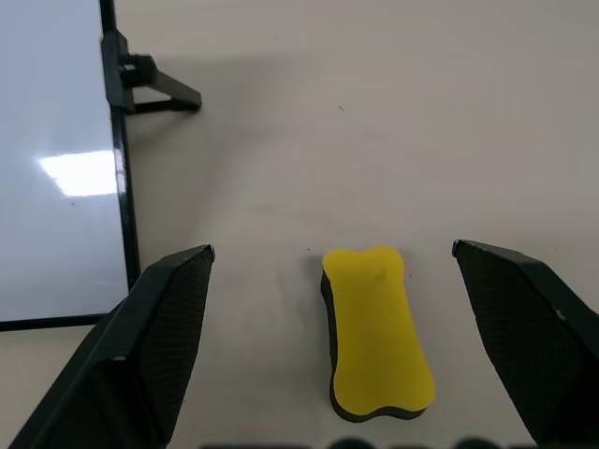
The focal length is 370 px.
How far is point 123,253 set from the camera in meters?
0.169

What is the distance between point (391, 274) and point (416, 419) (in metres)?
0.066

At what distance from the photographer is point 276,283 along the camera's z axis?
0.649 feet

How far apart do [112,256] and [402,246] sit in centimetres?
14.8

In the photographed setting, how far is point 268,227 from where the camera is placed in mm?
210

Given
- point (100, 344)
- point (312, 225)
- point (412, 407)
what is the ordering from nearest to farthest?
point (100, 344)
point (412, 407)
point (312, 225)

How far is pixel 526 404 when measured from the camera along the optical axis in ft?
0.239

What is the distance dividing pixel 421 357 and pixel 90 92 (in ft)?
0.635

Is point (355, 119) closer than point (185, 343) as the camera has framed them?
No

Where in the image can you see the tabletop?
[373, 123]

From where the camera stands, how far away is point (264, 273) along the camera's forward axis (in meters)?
0.200

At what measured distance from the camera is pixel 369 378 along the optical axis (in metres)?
0.156

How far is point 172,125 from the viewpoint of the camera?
0.745ft

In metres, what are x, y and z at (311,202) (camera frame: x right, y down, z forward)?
(0.010, -0.013, 0.216)

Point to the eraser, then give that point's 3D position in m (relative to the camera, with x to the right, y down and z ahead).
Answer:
[375,328], at (0.036, 0.047, 0.165)

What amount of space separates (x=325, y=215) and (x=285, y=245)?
0.095ft

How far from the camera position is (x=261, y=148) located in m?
0.227

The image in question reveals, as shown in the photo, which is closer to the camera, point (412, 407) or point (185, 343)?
point (185, 343)

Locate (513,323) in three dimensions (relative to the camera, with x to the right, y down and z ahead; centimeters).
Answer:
(4.5, 2.1, 7.6)
